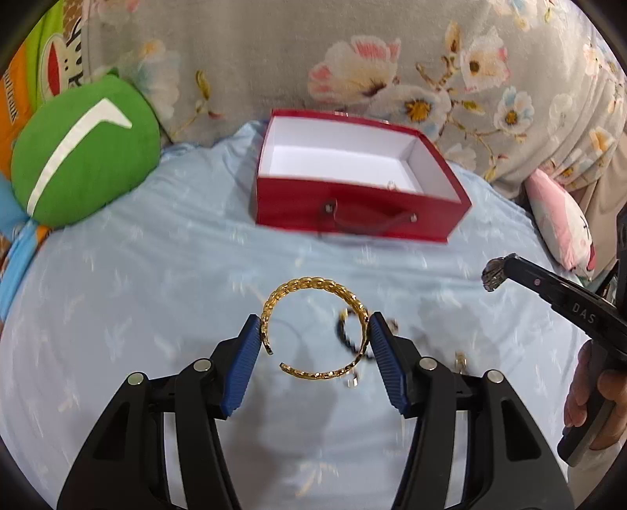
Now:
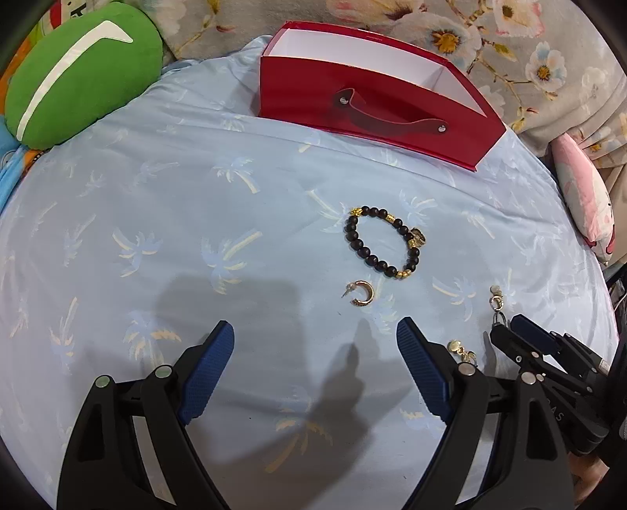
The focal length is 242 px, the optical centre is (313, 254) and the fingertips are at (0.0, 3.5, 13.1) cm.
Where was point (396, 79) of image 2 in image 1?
[372, 188]
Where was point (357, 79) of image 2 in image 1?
[339, 189]
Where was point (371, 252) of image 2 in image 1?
[356, 343]
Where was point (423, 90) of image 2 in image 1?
[396, 192]
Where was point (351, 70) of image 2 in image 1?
[334, 185]
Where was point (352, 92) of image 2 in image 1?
[335, 203]
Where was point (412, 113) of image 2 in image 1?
[387, 208]
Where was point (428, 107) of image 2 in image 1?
[401, 203]
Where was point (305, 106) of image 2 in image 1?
[296, 213]
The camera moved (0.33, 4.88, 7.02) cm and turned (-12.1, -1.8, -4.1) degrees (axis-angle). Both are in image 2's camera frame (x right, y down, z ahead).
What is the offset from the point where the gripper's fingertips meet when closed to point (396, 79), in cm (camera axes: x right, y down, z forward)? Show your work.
In image 1: (372, 188)
Lens distortion: too large to triangulate
Depth by eye ≈ 19.9 cm
Right of the camera ≈ 9.0 cm
Down from the camera ≈ -18.9 cm
From the fingertips = (right, down, depth) - fingertips = (9.0, -18.9, 19.9) - (0.0, 3.5, 13.1) = (9.0, -22.4, 6.8) cm
If I closed now, would that point be between the fingertips? no
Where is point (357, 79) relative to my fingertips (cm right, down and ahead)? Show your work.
In image 1: (339, 189)
Lens distortion: too large to triangulate
Depth by eye ≈ 20.6 cm
Right of the camera ≈ 4.8 cm
Down from the camera ≈ -18.8 cm
From the fingertips = (right, down, depth) - fingertips = (4.8, -18.8, 20.6) - (0.0, 3.5, 13.1) = (4.8, -22.3, 7.5) cm
If I closed now, would that point be between the fingertips? no
